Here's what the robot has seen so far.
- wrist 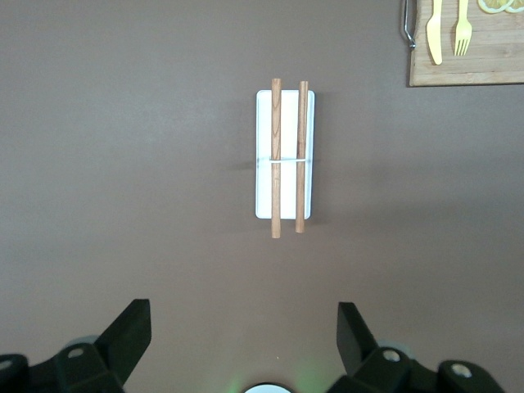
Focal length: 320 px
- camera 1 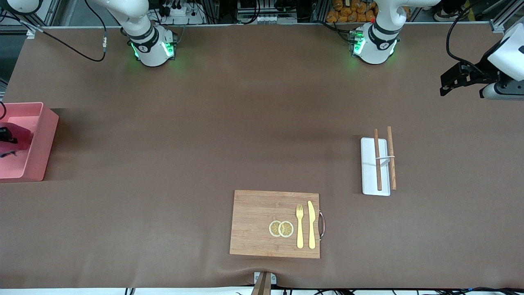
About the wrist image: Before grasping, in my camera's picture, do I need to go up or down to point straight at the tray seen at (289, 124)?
up

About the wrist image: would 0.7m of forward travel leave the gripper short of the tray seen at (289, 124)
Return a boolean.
False

